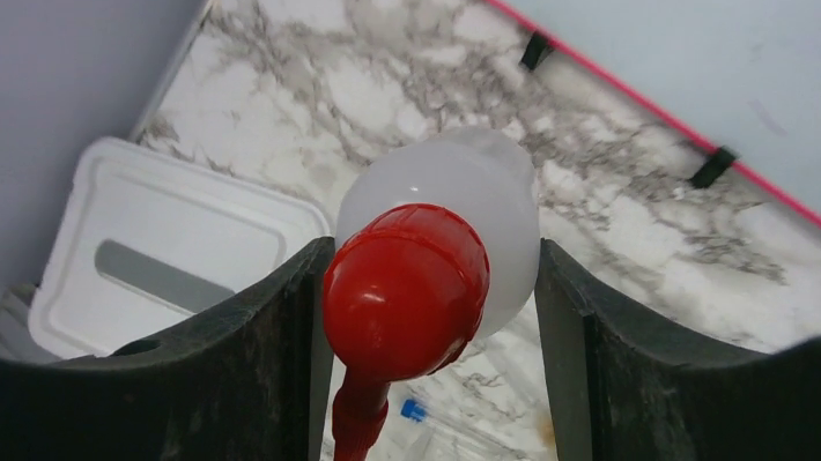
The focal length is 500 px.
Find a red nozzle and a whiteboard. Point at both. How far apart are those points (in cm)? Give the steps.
Red nozzle: pixel (407, 276), depth ≈ 9.3 cm
Whiteboard: pixel (754, 13), depth ≈ 28.2 cm
Gap in the image plane ≈ 21.2 cm
Depth gap = 28.2 - 9.3 = 18.9 cm
Straight-line distance = √(gap in the image plane² + depth gap²) = √(21.2² + 18.9²) = 28.4 cm
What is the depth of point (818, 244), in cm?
33.8
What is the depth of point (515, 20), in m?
0.413
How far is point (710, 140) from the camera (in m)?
0.334
